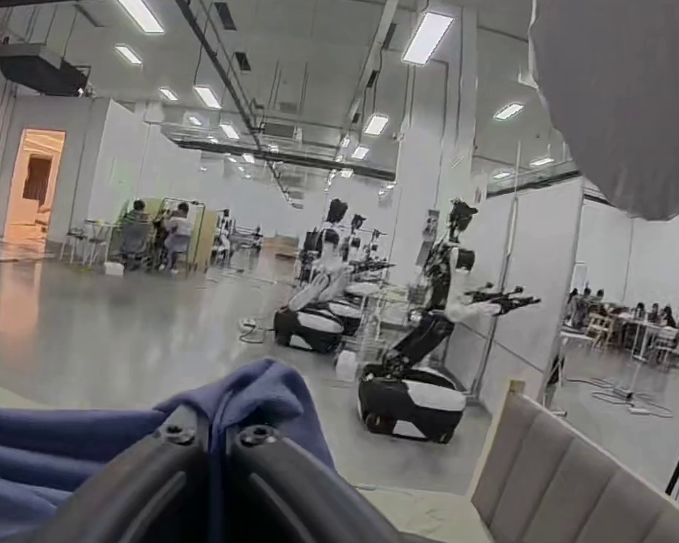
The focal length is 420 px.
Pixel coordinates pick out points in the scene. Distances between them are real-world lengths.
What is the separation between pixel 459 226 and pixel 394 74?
5.635 meters

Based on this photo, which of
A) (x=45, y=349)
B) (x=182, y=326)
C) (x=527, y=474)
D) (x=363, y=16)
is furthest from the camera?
(x=363, y=16)

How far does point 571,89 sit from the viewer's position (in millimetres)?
1116

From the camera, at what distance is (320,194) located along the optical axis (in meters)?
8.165

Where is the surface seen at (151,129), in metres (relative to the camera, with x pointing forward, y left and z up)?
(7.379, 3.680, 2.877)

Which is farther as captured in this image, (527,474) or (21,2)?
(21,2)

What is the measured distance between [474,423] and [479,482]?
7.011 ft

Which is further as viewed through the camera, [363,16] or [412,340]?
[363,16]

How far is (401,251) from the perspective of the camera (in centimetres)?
634.2

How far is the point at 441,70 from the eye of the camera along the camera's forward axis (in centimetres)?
621.5

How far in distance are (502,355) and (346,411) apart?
4.465 feet

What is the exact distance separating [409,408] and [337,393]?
832mm

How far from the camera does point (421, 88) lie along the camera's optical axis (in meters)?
6.295

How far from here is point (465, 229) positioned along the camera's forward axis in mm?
2808

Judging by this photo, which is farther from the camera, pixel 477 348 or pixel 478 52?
pixel 478 52

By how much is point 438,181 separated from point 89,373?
216.17 inches

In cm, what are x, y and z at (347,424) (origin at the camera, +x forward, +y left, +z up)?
(269.0, -9.4, -101.2)

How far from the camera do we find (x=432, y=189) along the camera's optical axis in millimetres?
6325

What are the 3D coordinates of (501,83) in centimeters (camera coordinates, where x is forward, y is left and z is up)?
(755.0, -344.4, 357.5)

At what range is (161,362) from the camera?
299.9cm

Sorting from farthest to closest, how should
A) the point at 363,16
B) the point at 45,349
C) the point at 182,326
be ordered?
the point at 363,16
the point at 182,326
the point at 45,349

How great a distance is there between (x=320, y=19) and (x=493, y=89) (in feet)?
12.173

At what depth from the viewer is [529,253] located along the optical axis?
10.117 ft
